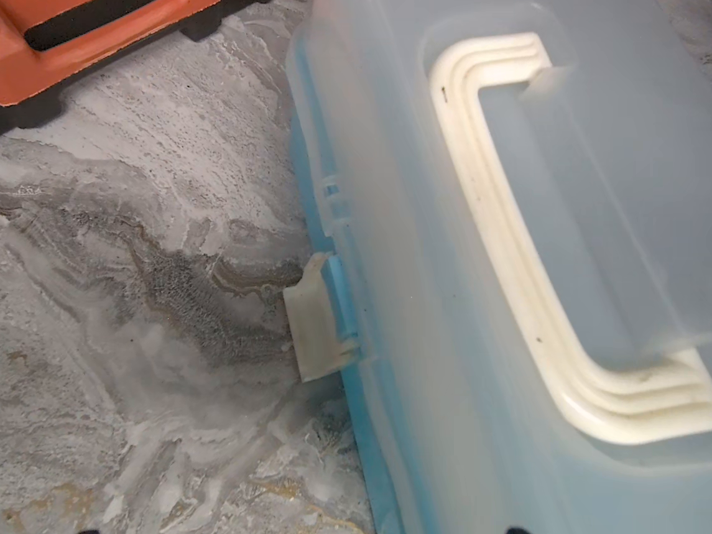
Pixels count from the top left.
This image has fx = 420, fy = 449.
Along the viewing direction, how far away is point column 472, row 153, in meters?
The camera is 0.134 meters from point column 472, row 153.
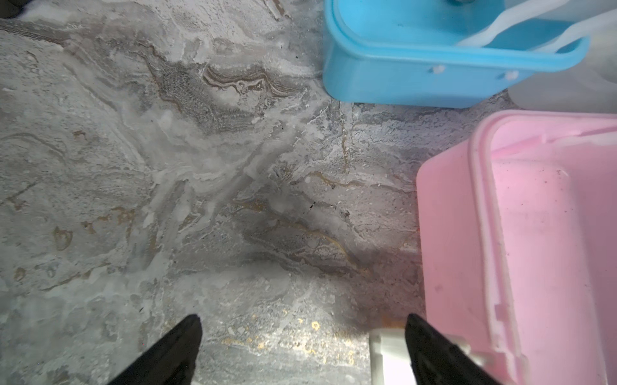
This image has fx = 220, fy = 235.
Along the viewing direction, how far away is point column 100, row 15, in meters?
The camera is 0.182 meters from point column 100, row 15.
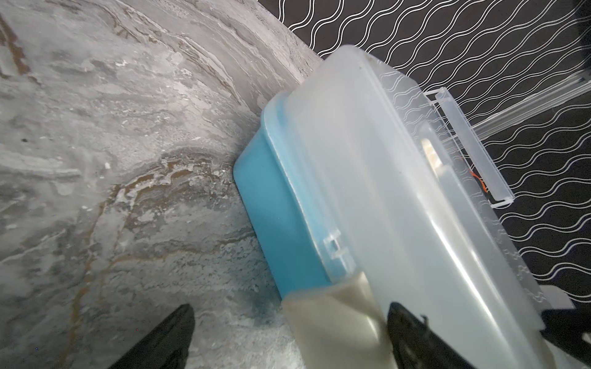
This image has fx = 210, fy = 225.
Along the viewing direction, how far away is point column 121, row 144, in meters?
The camera is 0.138 meters from point column 121, row 144.
